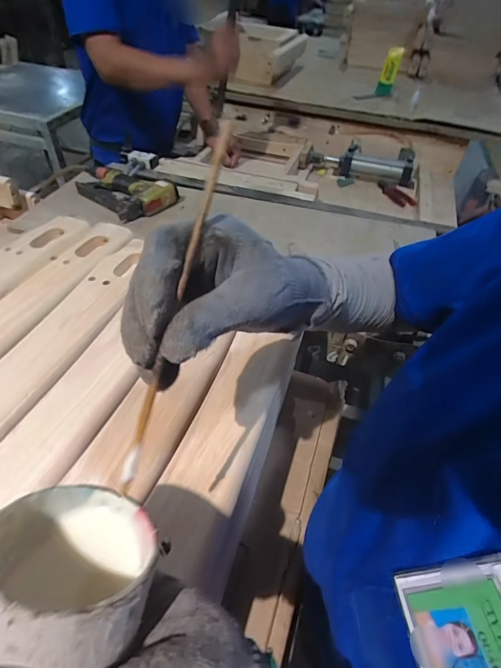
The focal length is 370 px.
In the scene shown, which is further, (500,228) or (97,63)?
(97,63)

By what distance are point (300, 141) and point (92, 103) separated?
65.1cm

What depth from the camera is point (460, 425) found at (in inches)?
8.88

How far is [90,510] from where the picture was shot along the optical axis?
0.21 meters

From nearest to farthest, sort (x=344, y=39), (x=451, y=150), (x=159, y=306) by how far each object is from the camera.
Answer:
(x=159, y=306), (x=451, y=150), (x=344, y=39)

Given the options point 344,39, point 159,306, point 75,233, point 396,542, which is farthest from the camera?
point 344,39

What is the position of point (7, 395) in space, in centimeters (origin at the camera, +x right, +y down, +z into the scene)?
(-24.2, 6.1, 36.7)

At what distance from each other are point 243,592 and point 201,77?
3.920 ft

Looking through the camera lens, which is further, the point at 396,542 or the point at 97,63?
the point at 97,63

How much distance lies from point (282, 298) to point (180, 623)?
0.598ft

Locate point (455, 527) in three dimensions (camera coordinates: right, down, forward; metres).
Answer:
(0.112, 0.105, 0.201)

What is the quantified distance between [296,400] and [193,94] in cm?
103.0

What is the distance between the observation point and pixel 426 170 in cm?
119.4

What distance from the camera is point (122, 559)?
19.9 centimetres

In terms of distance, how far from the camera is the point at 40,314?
0.45m

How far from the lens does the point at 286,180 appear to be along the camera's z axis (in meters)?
1.03

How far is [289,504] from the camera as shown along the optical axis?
508 mm

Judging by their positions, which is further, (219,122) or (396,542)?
(219,122)

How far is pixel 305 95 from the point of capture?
4.715 ft

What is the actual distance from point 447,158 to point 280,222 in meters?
0.78

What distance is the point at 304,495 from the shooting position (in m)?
0.52

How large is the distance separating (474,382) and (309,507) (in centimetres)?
35.3

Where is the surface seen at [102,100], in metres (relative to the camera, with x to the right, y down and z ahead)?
(-0.435, -0.686, 1.085)
